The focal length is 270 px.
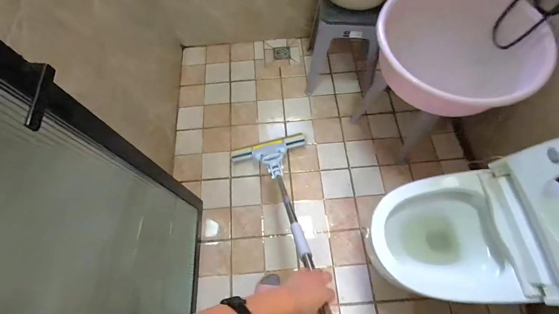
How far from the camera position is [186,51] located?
5.369 ft

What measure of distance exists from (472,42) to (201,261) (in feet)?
4.556

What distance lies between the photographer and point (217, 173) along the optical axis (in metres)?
1.375

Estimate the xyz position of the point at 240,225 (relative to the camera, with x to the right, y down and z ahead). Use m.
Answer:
(-0.185, 0.322, 1.277)

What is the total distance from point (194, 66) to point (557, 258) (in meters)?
1.721

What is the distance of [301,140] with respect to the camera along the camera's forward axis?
1.320m

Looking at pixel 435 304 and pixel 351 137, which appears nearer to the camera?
pixel 435 304

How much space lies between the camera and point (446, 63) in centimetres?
108.8

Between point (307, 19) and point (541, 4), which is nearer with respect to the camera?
point (541, 4)

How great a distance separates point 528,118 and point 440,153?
13.48 inches

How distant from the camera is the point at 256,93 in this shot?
5.128 ft

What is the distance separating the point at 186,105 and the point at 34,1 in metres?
0.882

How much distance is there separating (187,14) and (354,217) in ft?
4.149

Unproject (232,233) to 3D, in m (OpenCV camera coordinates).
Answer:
(-0.217, 0.354, 1.260)

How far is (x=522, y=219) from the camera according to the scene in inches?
31.04

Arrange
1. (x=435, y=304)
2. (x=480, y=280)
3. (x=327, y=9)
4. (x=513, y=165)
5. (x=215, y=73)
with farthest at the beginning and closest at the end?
(x=215, y=73), (x=327, y=9), (x=435, y=304), (x=480, y=280), (x=513, y=165)

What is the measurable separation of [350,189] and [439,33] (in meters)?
0.746

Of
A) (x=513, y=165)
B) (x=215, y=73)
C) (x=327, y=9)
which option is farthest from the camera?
(x=215, y=73)

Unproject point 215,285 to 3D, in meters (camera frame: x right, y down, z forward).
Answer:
(-0.273, 0.547, 1.161)

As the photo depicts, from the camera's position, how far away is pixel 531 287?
761 mm

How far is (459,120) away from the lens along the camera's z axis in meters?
1.249

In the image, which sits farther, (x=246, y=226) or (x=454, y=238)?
(x=246, y=226)

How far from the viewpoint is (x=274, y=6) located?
5.064ft
